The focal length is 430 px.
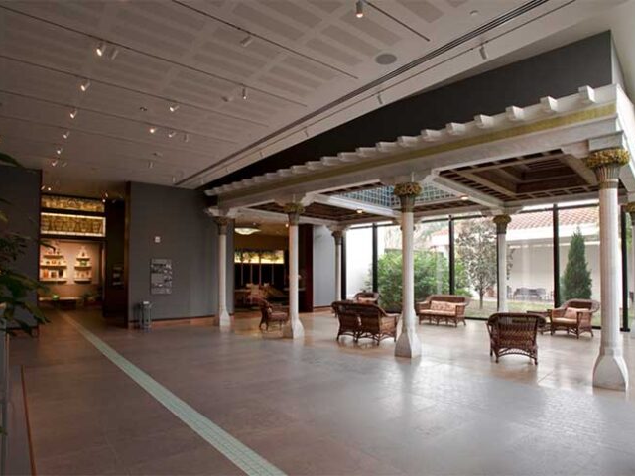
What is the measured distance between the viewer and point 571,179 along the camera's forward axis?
31.0ft

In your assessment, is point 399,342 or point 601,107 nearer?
point 601,107

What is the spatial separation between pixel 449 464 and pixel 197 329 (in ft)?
29.6

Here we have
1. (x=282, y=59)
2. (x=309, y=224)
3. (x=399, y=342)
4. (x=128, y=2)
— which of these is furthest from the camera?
(x=309, y=224)

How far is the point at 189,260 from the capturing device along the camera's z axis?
41.3 feet

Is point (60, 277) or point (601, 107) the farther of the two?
point (60, 277)

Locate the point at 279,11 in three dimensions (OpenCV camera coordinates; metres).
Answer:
(-0.38, -2.26, 4.26)

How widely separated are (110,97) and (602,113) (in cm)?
683

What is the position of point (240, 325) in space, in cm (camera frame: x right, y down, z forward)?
(-222, 253, 1229)

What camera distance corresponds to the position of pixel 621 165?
585cm

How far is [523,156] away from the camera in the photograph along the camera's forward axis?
6.96m

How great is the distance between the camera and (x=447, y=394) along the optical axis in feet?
17.5

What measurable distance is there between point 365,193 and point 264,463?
31.2 feet

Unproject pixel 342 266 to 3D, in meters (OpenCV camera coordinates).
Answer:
(1.04, 1.17, 17.66)

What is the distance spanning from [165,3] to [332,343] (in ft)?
23.1

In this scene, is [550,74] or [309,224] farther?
[309,224]

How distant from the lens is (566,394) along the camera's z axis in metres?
5.39

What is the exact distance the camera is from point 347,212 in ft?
45.8

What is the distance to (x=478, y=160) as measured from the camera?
6.95 metres

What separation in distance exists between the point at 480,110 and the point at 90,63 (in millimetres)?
5860

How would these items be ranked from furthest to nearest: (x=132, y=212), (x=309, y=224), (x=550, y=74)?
(x=309, y=224) > (x=132, y=212) > (x=550, y=74)

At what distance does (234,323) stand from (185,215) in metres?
3.54

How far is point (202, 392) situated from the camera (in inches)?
212
